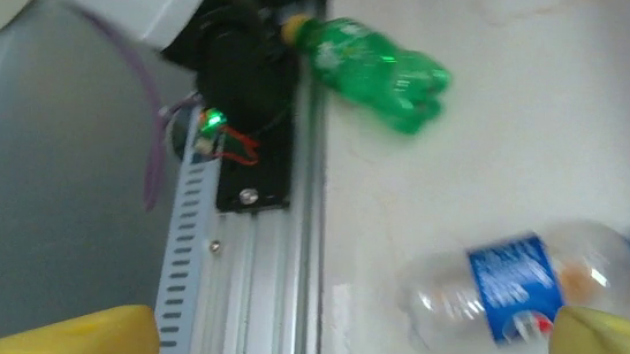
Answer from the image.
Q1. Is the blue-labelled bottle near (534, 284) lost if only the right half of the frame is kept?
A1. no

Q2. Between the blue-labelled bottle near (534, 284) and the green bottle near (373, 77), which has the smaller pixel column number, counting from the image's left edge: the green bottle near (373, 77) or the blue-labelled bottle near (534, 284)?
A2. the green bottle

